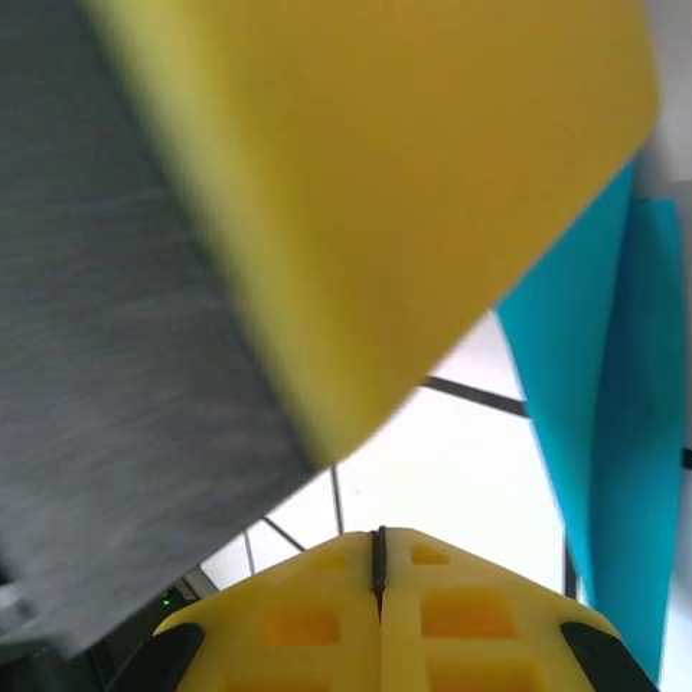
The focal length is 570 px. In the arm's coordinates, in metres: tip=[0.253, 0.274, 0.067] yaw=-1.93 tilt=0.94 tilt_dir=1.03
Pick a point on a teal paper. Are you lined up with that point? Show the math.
Teal paper: pixel (613, 434)
Where the gripper would land if it went straight down: (572, 462)
Error right in the image ~ 0.008 m
Error up in the image ~ 0.009 m
Image right, in the arm's axes = (cos(yaw), sin(yaw)) = (cos(-1.93), sin(-1.93)) = (-0.352, -0.936)
Image up, in the arm's axes = (-sin(yaw), cos(yaw)) = (0.936, -0.352)
Move = error right * image right + error up * image up = 0.008 * (-0.352, -0.936) + 0.009 * (0.936, -0.352) = (0.006, -0.011) m
Goal = tip + move = (0.253, 0.274) + (0.006, -0.011) = (0.259, 0.263) m
Length of the move = sqrt(0.006**2 + (-0.011)**2) = 0.013 m
Lined up (within 0.02 m)? 0.013 < 0.02, so yes
